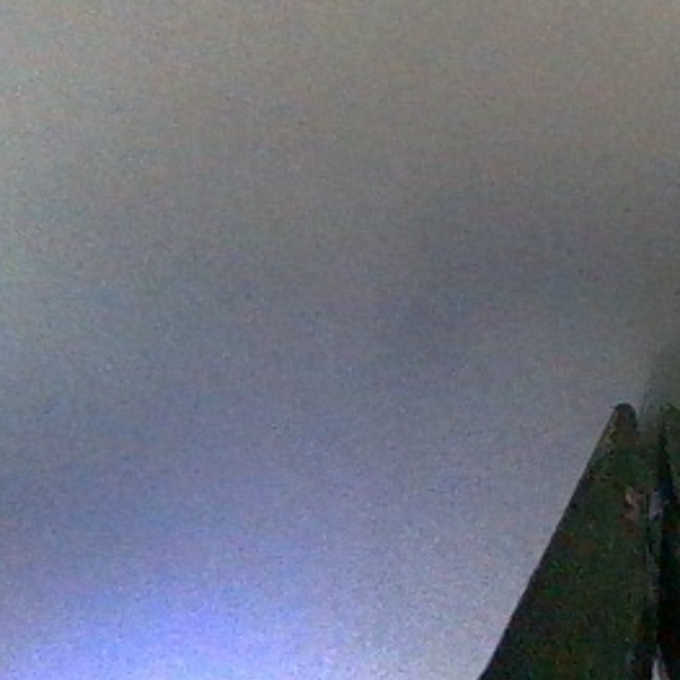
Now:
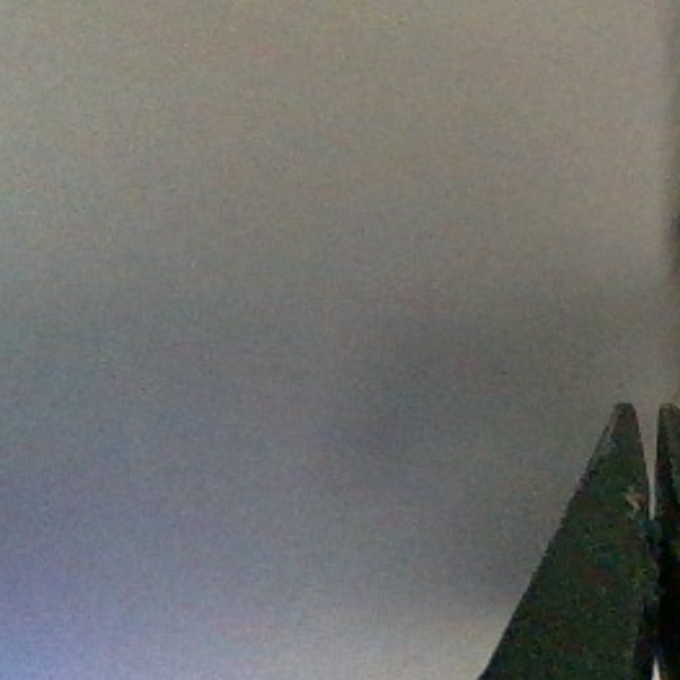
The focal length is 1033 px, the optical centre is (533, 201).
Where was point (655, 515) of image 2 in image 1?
on the gripper
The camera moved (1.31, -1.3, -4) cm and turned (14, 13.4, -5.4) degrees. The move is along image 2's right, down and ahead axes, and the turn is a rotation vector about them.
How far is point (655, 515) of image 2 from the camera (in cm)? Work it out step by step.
Same point in image 1: it moves with the camera, so can't triangulate
Depth ≈ 8.6 cm
